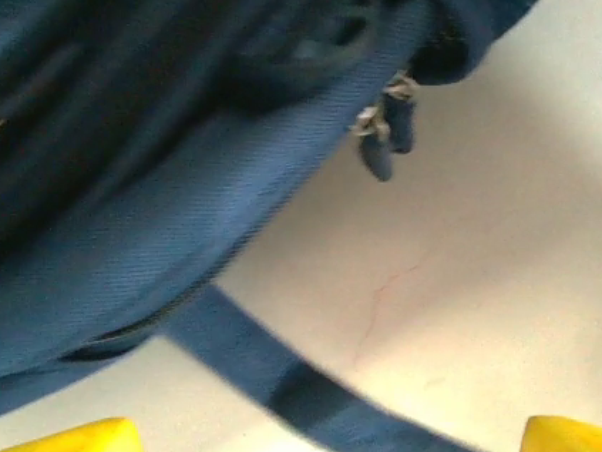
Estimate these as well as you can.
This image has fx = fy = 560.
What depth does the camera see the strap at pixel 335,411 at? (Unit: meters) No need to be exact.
0.21 m
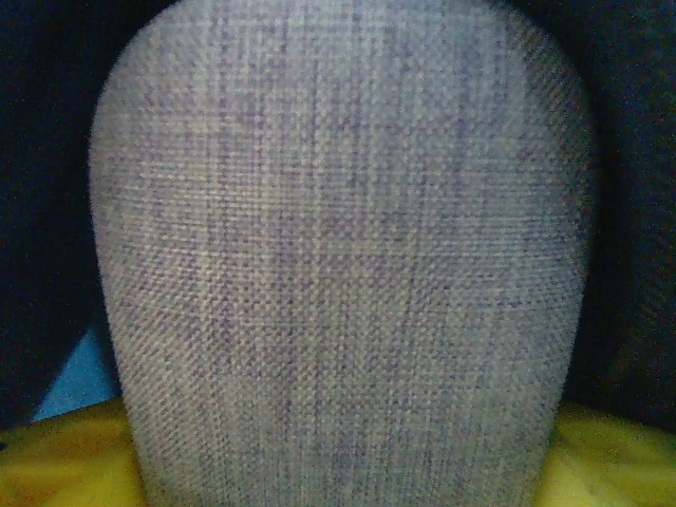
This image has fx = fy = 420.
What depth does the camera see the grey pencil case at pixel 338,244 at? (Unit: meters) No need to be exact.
0.05 m
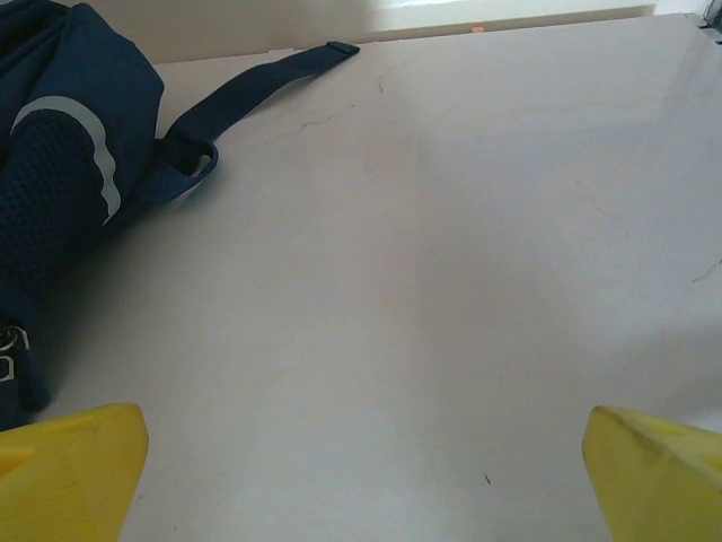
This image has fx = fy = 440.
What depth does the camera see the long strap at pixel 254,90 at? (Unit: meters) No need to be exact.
0.31 m
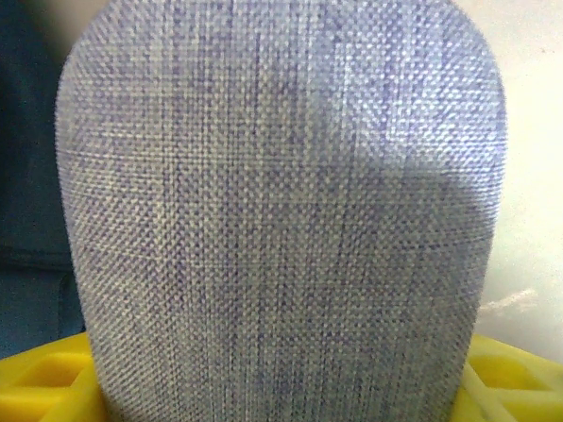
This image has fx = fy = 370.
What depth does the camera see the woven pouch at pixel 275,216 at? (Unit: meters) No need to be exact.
0.05 m
